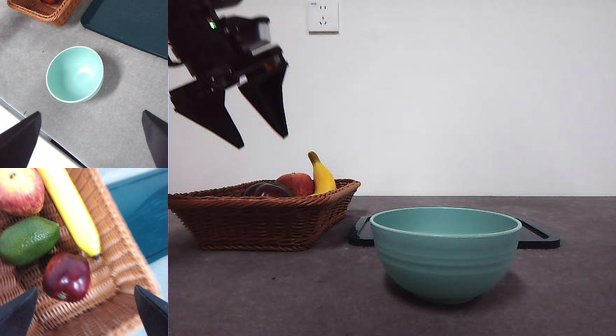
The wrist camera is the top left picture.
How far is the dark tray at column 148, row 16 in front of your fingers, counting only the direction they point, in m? Approximately 0.327 metres
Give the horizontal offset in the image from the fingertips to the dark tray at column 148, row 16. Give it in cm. Right 12.9 centimetres
